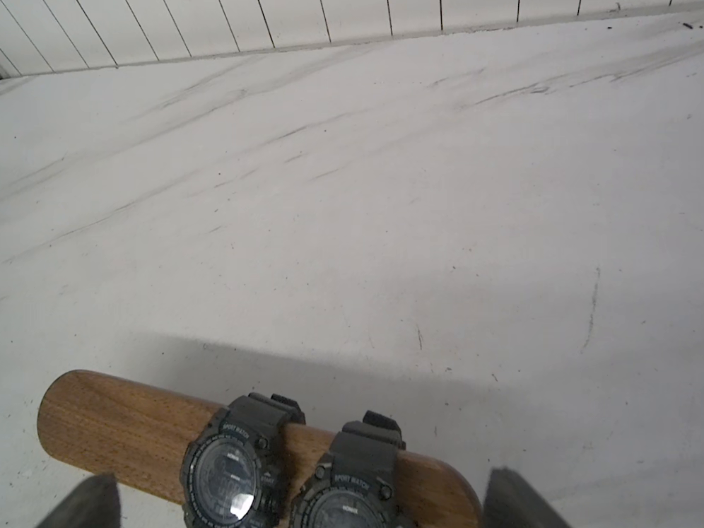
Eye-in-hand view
The spot at pixel (452, 347) sits 338 mm from the camera.
In camera coordinates, the spot at pixel (696, 60) has a depth of 429 mm.
From the viewpoint, the spot at pixel (51, 17) is farther than the spot at pixel (203, 452) by approximately 379 mm.
Between the spot at pixel (437, 183) and the spot at pixel (615, 443), the one closer to the camera is the spot at pixel (615, 443).
The camera is separated from the spot at pixel (39, 288) by 439 mm.
A string stretched from the spot at pixel (39, 288) to the spot at pixel (203, 452) would measure 320 mm.
